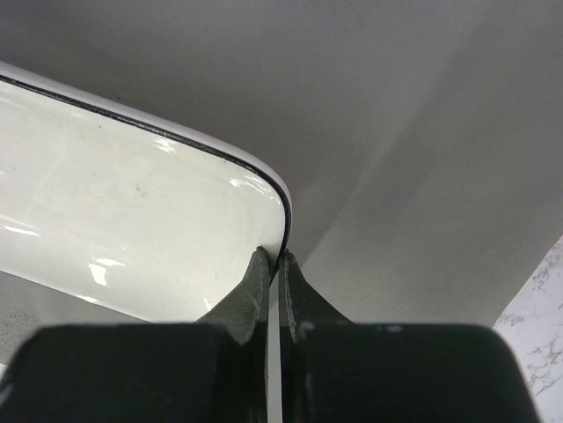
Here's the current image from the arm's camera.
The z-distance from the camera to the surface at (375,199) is 18.4 cm.
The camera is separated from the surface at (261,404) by 6.6 cm.
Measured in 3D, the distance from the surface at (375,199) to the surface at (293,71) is 7.8 cm.
